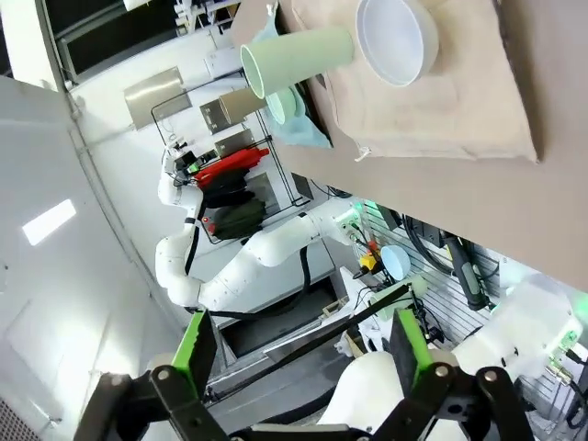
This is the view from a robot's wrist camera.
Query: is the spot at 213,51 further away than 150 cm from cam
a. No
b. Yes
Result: b
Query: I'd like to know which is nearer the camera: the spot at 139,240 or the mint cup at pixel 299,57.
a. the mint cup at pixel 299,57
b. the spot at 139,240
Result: a
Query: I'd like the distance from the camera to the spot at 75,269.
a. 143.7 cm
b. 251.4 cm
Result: b
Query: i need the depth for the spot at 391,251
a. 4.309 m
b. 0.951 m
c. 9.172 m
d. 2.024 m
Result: b
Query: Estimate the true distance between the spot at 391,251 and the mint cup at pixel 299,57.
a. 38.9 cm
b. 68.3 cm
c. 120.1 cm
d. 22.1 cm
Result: b
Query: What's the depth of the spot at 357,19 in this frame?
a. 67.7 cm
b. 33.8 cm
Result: b
